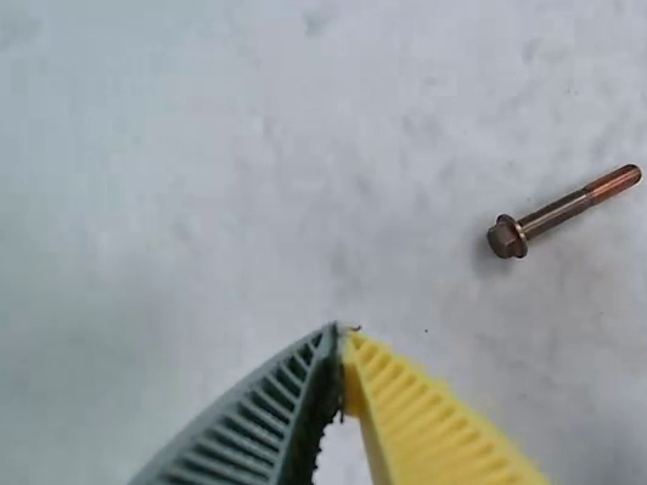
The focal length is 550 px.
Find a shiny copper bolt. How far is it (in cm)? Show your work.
Pixel: (510, 236)
Edge pixels: (490, 244), (622, 191)
Apparent span = √((622 − 490)² + (244 − 191)²) = 142 px
True span ≈ 6.1 cm
Depth = focal length × true span ÷ apparent span = 550 × 6.1 ÷ 142 = 23.6 cm
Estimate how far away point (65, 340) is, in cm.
22.5
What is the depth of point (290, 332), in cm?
22.6
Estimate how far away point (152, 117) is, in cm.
23.9
